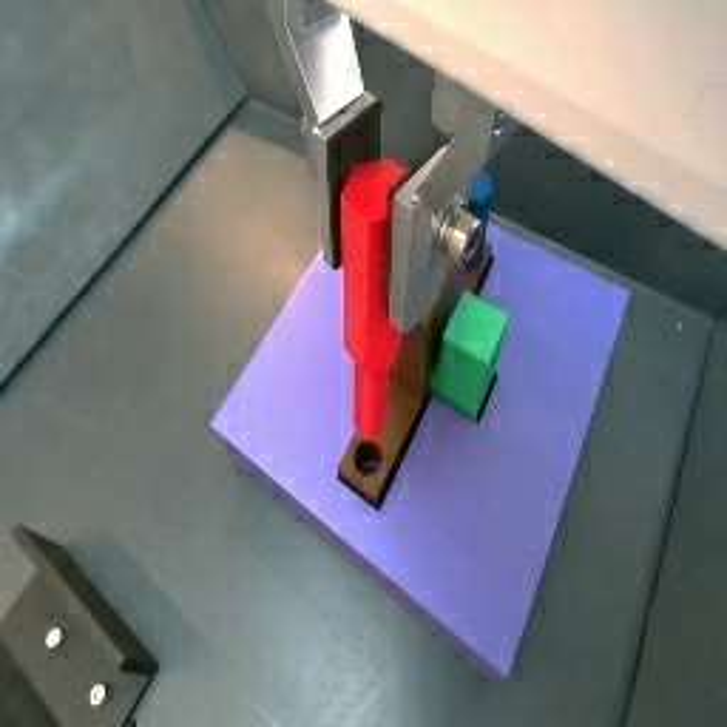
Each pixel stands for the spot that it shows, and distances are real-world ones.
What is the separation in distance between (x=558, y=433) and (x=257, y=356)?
0.719 ft

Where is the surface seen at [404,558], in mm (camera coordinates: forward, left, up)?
(273, -30, -90)

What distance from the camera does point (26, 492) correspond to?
37.6 centimetres

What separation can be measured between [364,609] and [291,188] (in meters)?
0.33

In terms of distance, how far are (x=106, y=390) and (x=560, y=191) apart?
1.426 ft

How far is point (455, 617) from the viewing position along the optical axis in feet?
0.84

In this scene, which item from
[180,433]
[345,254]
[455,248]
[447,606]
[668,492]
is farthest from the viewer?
[180,433]

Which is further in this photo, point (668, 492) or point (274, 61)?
point (274, 61)

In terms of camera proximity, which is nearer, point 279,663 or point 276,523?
point 279,663

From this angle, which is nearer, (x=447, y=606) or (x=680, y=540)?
(x=447, y=606)

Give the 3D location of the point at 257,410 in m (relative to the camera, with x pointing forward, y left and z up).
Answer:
(0.323, 0.072, -0.026)

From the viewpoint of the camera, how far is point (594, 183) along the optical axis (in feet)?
1.21

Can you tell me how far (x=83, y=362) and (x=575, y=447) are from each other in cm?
42.9

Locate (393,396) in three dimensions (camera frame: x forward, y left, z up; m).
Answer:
(0.305, -0.026, -0.017)

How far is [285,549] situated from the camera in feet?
1.10

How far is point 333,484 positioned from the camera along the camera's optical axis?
29.6cm

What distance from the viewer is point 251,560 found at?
0.34 m

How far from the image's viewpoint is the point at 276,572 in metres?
0.33

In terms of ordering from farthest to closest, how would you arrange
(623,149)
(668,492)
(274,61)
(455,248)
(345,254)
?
(274,61) → (668,492) → (345,254) → (455,248) → (623,149)

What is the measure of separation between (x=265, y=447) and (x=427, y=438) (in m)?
0.11

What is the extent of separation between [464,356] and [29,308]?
420 millimetres

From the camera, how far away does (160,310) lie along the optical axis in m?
0.44

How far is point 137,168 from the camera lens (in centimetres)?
48.7
